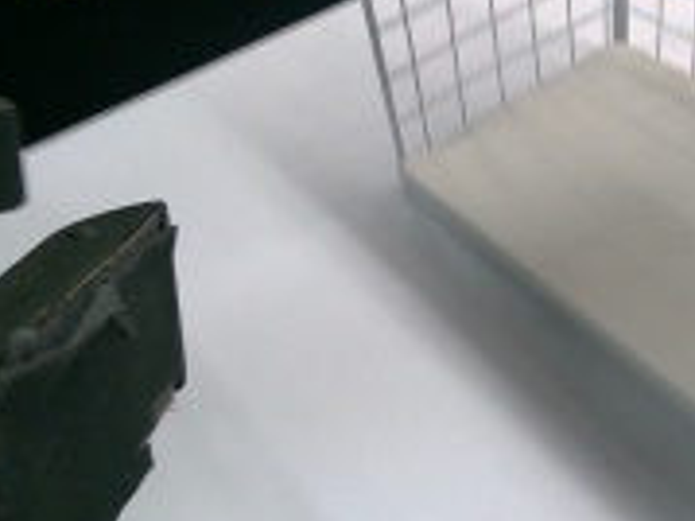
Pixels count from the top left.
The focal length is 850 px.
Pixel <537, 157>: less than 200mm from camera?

no

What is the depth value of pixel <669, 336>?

about 310mm

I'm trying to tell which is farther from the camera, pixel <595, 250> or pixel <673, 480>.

pixel <595, 250>

